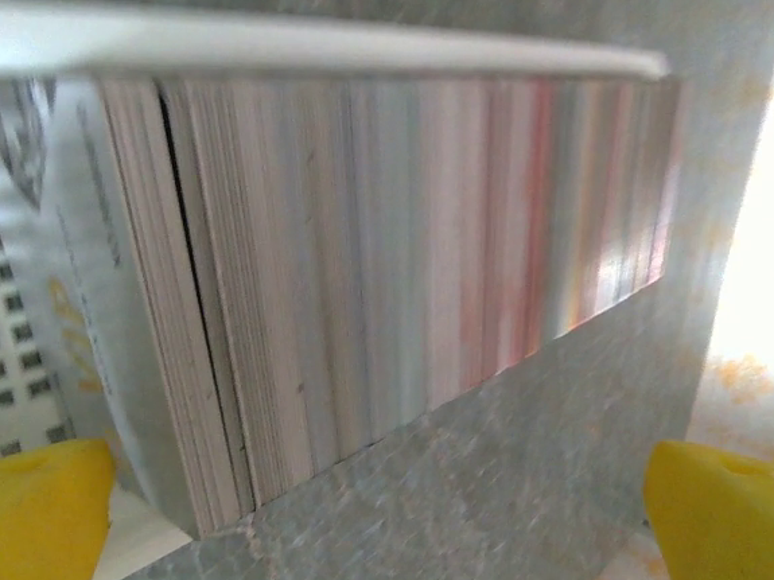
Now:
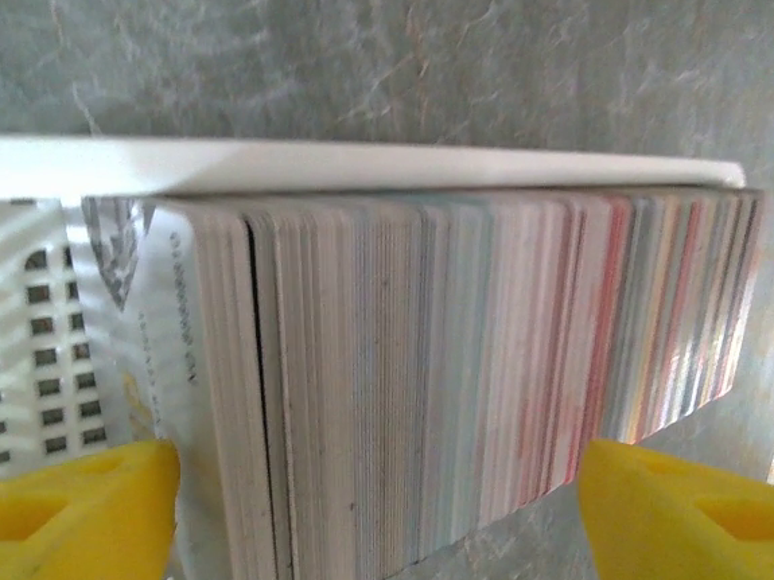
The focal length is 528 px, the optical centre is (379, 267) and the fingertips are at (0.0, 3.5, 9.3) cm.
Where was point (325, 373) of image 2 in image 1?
[257, 251]
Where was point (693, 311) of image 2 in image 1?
[622, 196]
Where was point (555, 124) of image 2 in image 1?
[489, 19]
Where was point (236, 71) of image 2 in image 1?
out of view
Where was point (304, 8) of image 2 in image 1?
out of view
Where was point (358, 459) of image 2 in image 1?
[301, 340]
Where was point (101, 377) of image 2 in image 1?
[28, 298]
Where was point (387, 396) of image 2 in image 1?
[324, 276]
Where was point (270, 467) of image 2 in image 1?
[211, 351]
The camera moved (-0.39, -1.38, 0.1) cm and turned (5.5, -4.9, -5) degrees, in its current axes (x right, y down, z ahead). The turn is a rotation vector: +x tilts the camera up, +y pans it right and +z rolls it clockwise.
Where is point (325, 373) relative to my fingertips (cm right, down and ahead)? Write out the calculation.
In image 1: (257, 251)
Lens distortion: small
Corrected for the turn = (257, 251) rotated by (-5.5, 4.9, 5) degrees = (303, 293)
Disparity in y = 293 − 373 = -80 px
Pixels from centre = 293 − 267 = 26 px
Depth = (focal length × move down − pixels from centre × move ahead) ÷ disparity = (528 × (-1.38) − 26 × 0.1) ÷ (-80) = (-728.64 − 2.6) ÷ (-80) = -731.24 ÷ (-80) = 9.1 cm
Right of the camera = (x − centre x) × depth ÷ focal length = (325 − 379) × 9.1 ÷ 528 = -0.9 cm
Down from the camera = (y − centre y) × depth ÷ focal length = (373 − 267) × 9.1 ÷ 528 = 1.8 cm
Offset = (right, down, depth) − fingertips = (-0.9, 1.8, 9.1) − (0.0, 3.5, 9.3) = (-0.9, -1.7, -0.2) cm
Is that point where the fingertips would close? maybe
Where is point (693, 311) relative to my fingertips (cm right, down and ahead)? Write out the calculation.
In image 1: (622, 196)
Lens distortion: small
Corrected for the turn = (622, 196) rotated by (-5.5, 4.9, 5) degrees = (681, 269)
Disparity in y = 269 − 311 = -42 px
Pixels from centre = 269 − 267 = 2 px
Depth = (focal length × move down − pixels from centre × move ahead) ÷ disparity = (528 × (-1.38) − 2 × 0.1) ÷ (-42) = (-728.64 − 0.2) ÷ (-42) = -728.84 ÷ (-42) = 17.4 cm
Right of the camera ≈ 10.5 cm
Down from the camera ≈ 1.5 cm
Offset = (right, down, depth) − fingertips = (10.5, 1.5, 17.4) − (0.0, 3.5, 9.3) = (10.5, -2.0, 8.1) cm
Is that point where the fingertips would close? no
